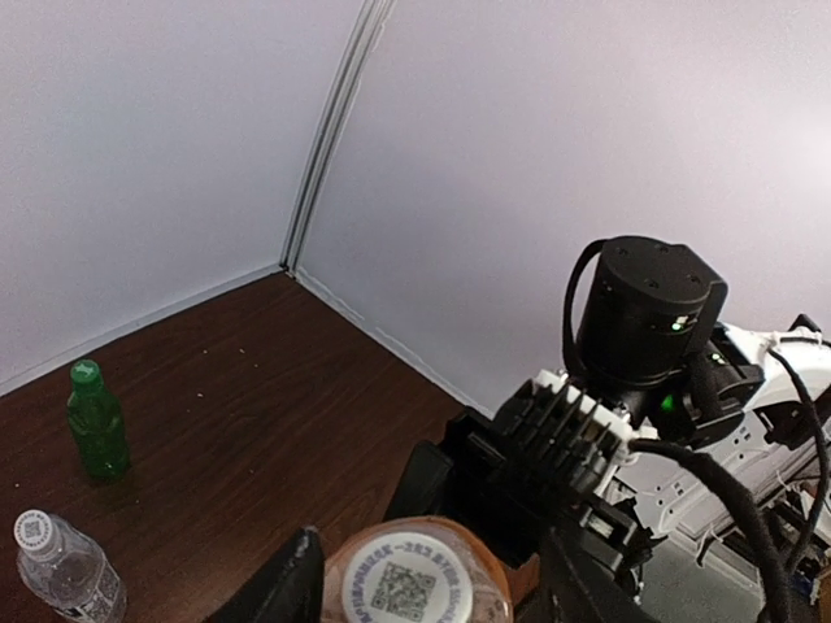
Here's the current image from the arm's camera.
[INFO] the white cap at 405,576 left/right from fingers: Left 5 millimetres.
[INFO] the small green bottle at 96,421 along-axis offset from the fingertips: 201 millimetres.
[INFO] camera range to the white cap at 405,576: 79 millimetres.
